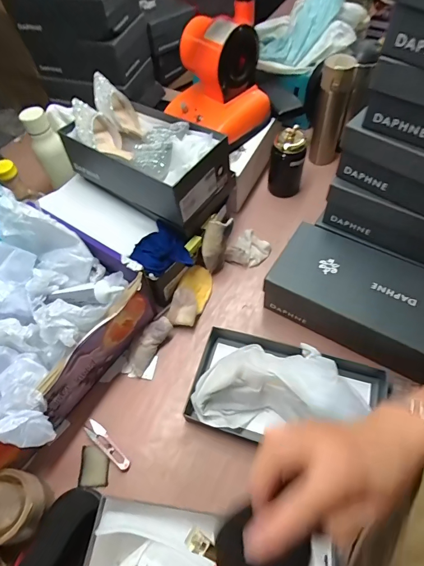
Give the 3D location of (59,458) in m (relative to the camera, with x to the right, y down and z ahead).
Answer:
(-0.249, 0.286, 0.586)

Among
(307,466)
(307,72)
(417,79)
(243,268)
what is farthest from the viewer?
(307,72)

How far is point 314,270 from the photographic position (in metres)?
0.625

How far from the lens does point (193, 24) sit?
28.21 inches

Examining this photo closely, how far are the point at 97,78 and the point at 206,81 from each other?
213 mm

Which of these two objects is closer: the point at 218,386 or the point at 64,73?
the point at 218,386

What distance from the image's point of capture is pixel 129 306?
0.600 m

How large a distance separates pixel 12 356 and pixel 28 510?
0.206 m

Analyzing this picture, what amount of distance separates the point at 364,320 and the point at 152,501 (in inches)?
16.78

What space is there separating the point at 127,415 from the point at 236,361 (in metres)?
0.209

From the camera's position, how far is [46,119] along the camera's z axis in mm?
715

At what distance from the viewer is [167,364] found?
2.128ft

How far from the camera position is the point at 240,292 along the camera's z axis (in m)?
0.731

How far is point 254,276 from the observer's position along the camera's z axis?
0.746 meters

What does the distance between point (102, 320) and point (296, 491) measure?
392 millimetres

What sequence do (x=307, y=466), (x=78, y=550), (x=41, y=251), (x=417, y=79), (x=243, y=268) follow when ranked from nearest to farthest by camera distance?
(x=307, y=466) < (x=417, y=79) < (x=78, y=550) < (x=41, y=251) < (x=243, y=268)

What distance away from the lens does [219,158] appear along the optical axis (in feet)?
2.121

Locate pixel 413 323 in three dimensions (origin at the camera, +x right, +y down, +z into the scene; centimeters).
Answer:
(31.1, 6.3, 55.7)

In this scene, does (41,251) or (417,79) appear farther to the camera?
(41,251)

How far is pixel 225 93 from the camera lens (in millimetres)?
758

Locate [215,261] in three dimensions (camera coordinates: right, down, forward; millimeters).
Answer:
(7, -43, 718)

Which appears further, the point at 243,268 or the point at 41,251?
the point at 243,268

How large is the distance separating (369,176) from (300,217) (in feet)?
1.349
